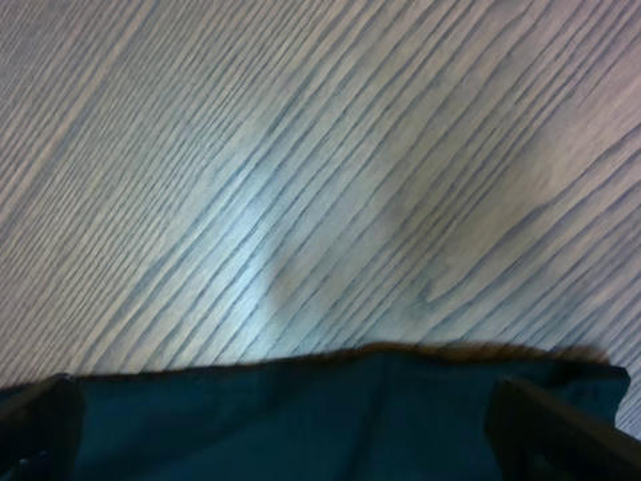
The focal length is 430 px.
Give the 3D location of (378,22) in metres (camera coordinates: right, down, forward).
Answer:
(0.028, -0.109, 0.217)

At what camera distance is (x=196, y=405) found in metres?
0.23

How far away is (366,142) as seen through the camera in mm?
222

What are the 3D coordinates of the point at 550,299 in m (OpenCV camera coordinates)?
(0.113, 0.029, 0.222)

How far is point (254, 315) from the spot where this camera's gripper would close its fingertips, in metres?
0.14

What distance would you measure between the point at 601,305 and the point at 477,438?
3.55 inches

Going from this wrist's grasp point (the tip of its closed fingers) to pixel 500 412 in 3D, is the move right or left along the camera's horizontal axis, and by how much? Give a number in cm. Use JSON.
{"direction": "right", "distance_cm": 4.6}

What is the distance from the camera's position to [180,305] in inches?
9.23

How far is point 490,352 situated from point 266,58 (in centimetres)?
18.9

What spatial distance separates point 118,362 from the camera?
0.785ft

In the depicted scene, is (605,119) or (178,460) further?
(178,460)

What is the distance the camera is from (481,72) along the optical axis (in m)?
0.22

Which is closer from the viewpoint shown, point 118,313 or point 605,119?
point 605,119

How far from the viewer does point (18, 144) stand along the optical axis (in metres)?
0.23

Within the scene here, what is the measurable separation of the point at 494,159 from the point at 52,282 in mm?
249

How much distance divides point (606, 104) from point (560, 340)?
11.5 centimetres

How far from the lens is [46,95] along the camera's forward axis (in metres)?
0.23

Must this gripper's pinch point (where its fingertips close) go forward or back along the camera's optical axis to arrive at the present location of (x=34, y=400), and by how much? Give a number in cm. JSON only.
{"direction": "back", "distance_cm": 2.0}

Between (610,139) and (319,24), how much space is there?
15.1 cm

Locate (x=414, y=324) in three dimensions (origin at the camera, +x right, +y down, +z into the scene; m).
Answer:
(0.048, 0.043, 0.227)

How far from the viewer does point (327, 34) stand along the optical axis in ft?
0.72

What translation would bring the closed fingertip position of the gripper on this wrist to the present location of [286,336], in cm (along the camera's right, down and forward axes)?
(-1.0, 1.7, 13.7)

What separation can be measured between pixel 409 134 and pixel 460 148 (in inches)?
1.01

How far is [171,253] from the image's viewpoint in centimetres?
23.2
